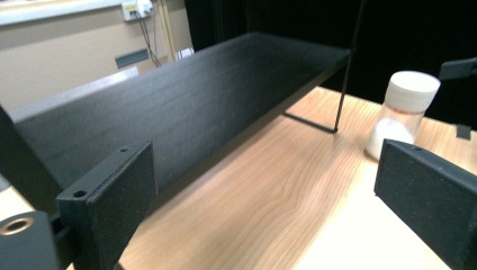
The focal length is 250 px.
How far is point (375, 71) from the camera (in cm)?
78.0
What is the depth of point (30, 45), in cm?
107.8
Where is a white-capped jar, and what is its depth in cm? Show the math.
Position in the image: (403, 113)
Edges: (382, 108), (420, 125)
Size in pixels = sqrt((420 - 382)^2 + (125 - 108)^2) = 42 px
Real size ≈ 6.3 cm
Depth = focal length * real size / size in pixels = 250 * 6.3 / 42 = 37.5 cm
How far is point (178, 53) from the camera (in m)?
1.668
